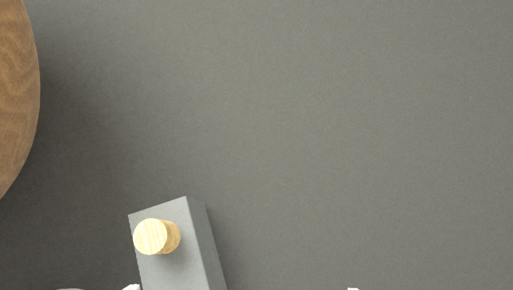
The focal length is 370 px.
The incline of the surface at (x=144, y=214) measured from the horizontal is 1°.
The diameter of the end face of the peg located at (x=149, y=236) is 0.017m.
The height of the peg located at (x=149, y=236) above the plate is 0.020m.
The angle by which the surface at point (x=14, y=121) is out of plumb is 23°.
